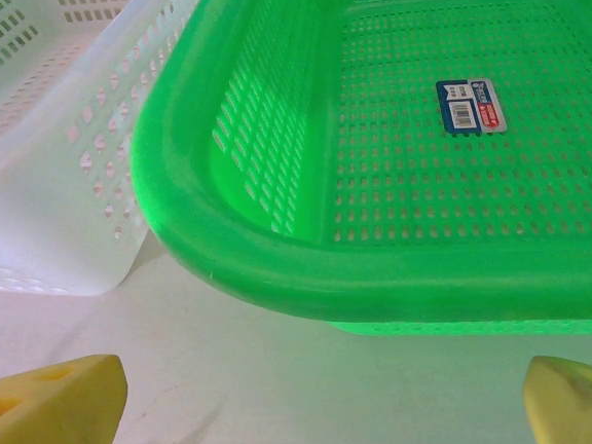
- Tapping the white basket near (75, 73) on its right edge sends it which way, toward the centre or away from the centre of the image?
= away from the centre
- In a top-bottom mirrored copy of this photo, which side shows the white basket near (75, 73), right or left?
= left
